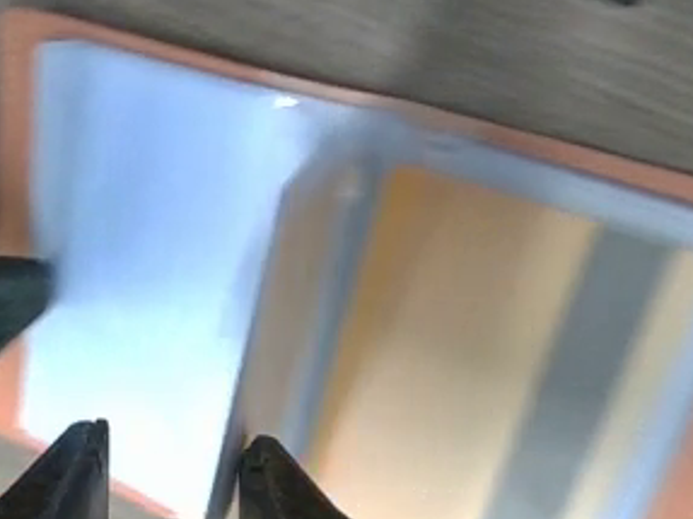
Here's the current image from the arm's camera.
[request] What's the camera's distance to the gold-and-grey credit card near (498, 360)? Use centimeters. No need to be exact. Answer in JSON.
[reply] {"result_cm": 17}
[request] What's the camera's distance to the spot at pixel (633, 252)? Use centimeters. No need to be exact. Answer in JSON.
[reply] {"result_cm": 16}
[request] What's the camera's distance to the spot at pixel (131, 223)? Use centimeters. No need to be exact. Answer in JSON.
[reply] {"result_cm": 19}
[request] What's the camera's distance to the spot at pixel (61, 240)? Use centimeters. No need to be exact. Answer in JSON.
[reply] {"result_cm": 20}
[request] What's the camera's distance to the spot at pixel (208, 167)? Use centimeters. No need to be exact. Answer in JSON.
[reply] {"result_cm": 18}
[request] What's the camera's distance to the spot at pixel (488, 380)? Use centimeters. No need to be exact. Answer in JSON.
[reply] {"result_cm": 17}
